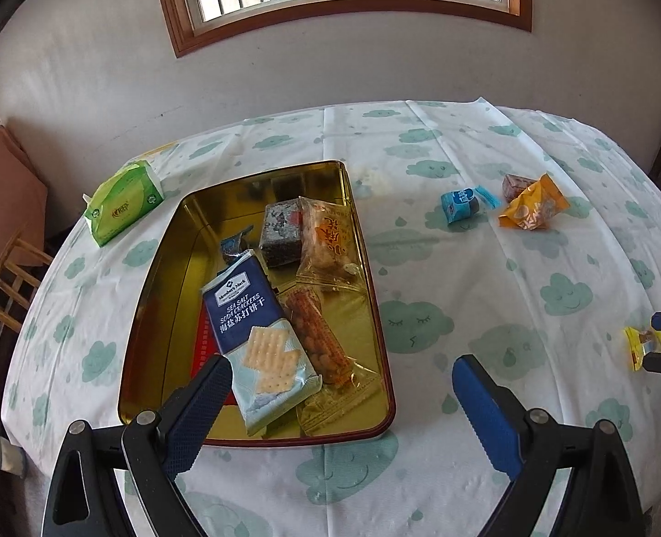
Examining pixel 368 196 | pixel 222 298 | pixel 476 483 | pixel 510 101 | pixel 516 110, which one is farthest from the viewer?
pixel 510 101

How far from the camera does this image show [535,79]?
0.83 m

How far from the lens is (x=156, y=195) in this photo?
1.181 ft

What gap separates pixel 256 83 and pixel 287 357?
122.2 centimetres

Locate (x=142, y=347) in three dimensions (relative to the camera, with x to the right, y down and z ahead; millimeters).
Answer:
(-145, 59, 175)

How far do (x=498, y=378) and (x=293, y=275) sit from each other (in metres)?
0.18

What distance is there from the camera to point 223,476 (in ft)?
0.47

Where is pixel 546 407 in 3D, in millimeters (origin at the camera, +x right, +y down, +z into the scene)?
(150, 96, 136)

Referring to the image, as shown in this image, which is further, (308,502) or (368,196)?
(368,196)

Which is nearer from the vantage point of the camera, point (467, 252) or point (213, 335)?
point (213, 335)

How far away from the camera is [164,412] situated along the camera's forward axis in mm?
68

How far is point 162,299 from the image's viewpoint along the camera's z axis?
0.21 meters

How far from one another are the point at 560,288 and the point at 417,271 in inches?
5.47

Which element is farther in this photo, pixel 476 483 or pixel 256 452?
pixel 256 452

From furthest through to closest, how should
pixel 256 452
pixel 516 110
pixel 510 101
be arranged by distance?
1. pixel 510 101
2. pixel 516 110
3. pixel 256 452

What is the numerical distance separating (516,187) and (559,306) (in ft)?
0.45

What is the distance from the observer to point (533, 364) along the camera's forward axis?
158mm

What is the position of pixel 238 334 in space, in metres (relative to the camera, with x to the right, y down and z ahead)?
(-0.061, 0.043, 0.176)

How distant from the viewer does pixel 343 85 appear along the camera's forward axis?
1002 millimetres

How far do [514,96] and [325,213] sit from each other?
133.3 centimetres

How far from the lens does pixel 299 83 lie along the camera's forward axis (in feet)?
3.27

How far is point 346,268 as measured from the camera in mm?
214

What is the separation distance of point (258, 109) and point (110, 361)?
118.3 cm
